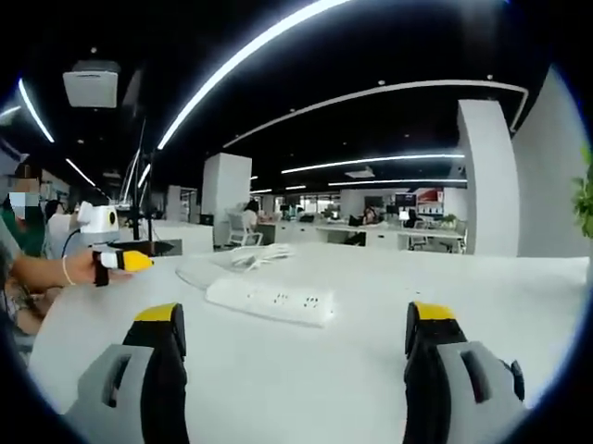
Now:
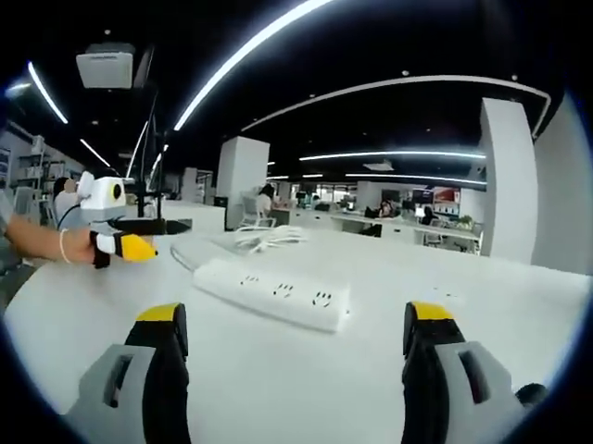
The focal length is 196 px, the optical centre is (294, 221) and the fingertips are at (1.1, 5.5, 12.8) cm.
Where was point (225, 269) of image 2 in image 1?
[226, 285]
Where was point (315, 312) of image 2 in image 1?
[307, 313]
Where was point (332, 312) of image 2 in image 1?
[320, 312]
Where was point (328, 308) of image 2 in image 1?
[316, 309]
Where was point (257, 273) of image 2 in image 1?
[254, 287]
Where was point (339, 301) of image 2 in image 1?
[324, 302]
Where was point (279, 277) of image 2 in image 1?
[276, 289]
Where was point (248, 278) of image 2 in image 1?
[249, 292]
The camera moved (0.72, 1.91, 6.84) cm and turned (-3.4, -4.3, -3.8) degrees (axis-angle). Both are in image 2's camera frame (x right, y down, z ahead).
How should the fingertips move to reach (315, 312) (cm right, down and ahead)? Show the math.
Match in image 1: (307, 313)
Lens distortion: too large to triangulate
Depth by eye ≈ 18.4 cm
Right of the camera ≈ 2.2 cm
Down from the camera ≈ 9.3 cm
From the fingertips = (right, down, depth) - fingertips = (2.2, 9.3, 18.4) - (1.1, 5.5, 12.8) = (1.1, 3.8, 5.6) cm
If I closed now, would that point be between the fingertips? no
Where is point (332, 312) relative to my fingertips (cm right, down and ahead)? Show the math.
Match in image 1: (320, 312)
Lens distortion: too large to triangulate
Depth by eye ≈ 17.9 cm
Right of the camera ≈ 3.8 cm
Down from the camera ≈ 9.1 cm
From the fingertips = (right, down, depth) - fingertips = (3.8, 9.1, 17.9) - (1.1, 5.5, 12.8) = (2.7, 3.6, 5.1) cm
If I closed now, would that point be between the fingertips? no
